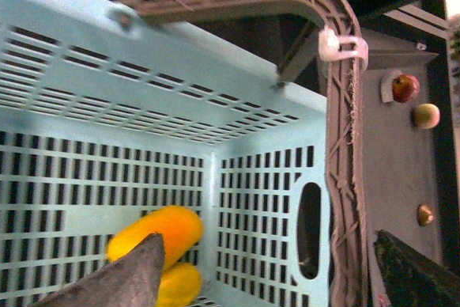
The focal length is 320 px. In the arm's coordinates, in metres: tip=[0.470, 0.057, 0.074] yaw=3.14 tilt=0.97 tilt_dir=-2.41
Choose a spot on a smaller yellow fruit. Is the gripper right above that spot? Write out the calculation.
Smaller yellow fruit: pixel (182, 281)
Where the gripper would land: (16, 203)
Error right in the image ≈ 0.159 m
Error up in the image ≈ -0.091 m
Image right, in the arm's axes = (cos(yaw), sin(yaw)) = (cos(3.14), sin(3.14)) = (-1.000, 0.002)
Image up, in the arm's axes = (-sin(yaw), cos(yaw)) = (-0.002, -1.000)
Move = error right × image right + error up × image up = 0.159 × (-1.000, 0.002) + (-0.091) × (-0.002, -1.000) = (-0.159, 0.091) m
New position = tip + move = (0.470, 0.057) + (-0.159, 0.091) = (0.311, 0.148) m
Distance to move = √((-0.159)² + 0.091²) = 0.183 m
Lined up (within 0.02 m)? 0.183 ≥ 0.02, so no
